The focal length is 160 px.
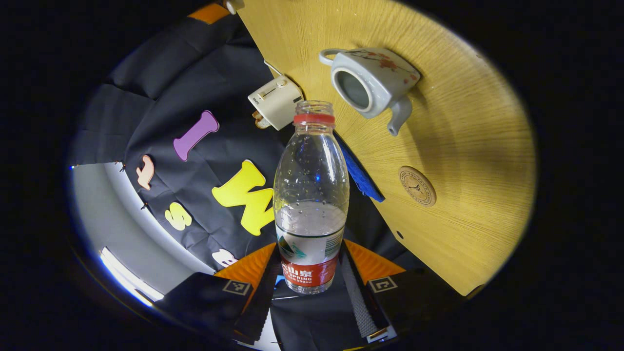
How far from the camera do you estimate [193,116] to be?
1.884 ft

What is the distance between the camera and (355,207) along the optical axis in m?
0.66

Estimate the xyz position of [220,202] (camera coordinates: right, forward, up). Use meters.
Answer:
(-0.431, 0.638, -0.126)

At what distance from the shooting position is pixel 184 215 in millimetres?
662

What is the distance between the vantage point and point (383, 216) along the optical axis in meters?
0.66

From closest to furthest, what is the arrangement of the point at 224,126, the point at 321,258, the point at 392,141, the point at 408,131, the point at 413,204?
the point at 321,258
the point at 408,131
the point at 392,141
the point at 413,204
the point at 224,126

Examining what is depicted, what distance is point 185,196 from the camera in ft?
2.12

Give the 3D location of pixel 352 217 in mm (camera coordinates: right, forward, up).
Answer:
(186, 665, -197)

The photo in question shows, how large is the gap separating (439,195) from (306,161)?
297mm

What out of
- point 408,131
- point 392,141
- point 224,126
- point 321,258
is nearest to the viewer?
point 321,258

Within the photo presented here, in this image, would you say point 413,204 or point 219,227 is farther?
point 219,227

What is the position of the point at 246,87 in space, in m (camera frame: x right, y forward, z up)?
(-0.305, 0.570, 0.484)

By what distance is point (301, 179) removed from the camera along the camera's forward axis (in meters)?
0.10

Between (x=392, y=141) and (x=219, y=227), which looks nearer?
(x=392, y=141)

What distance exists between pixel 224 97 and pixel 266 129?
320 millimetres

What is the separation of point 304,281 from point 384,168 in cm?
37.6

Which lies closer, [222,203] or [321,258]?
[321,258]

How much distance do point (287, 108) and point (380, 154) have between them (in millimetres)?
292

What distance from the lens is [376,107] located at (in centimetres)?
12.9

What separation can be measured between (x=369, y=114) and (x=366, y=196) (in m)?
0.57

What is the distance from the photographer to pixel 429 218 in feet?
1.04

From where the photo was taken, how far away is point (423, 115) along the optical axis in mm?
159

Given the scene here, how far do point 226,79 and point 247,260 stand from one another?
826 mm
